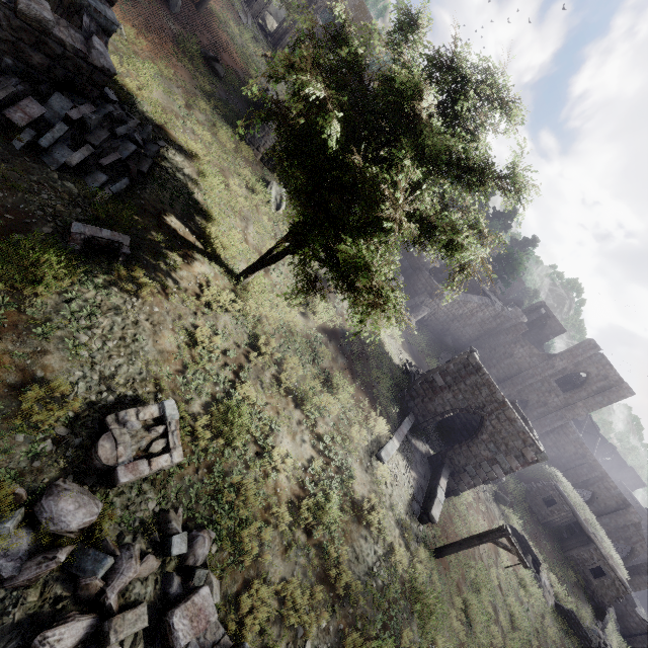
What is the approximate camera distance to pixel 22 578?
15.0ft

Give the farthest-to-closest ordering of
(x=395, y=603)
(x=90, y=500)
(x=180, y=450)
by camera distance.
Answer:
(x=395, y=603) > (x=180, y=450) > (x=90, y=500)

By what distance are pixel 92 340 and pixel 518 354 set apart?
37.2m

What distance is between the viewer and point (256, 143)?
18891 millimetres

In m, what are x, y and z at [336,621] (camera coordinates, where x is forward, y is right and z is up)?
(8.62, 0.34, -7.90)

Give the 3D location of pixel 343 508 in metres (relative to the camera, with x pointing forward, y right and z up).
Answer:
(10.65, 0.65, -6.07)

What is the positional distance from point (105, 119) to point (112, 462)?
995 centimetres

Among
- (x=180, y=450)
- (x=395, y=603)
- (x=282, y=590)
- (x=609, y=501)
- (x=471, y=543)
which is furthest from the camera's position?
(x=609, y=501)

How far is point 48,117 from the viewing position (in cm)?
855

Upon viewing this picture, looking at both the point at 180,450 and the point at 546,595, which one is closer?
the point at 180,450

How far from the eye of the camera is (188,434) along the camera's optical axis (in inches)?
312

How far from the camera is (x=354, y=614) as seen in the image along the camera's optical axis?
898cm

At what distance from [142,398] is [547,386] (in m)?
37.3

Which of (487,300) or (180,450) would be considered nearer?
(180,450)

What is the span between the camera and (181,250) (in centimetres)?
1041

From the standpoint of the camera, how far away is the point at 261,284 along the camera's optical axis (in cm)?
1291

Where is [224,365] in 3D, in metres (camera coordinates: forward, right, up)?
(9.98, -3.07, -1.26)

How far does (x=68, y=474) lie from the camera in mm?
5781

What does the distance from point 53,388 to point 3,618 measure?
3.37 metres

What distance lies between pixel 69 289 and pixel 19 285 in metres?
0.96

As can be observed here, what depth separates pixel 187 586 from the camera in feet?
20.2

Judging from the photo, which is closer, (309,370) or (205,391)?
(205,391)

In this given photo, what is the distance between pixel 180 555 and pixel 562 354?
36.9 m
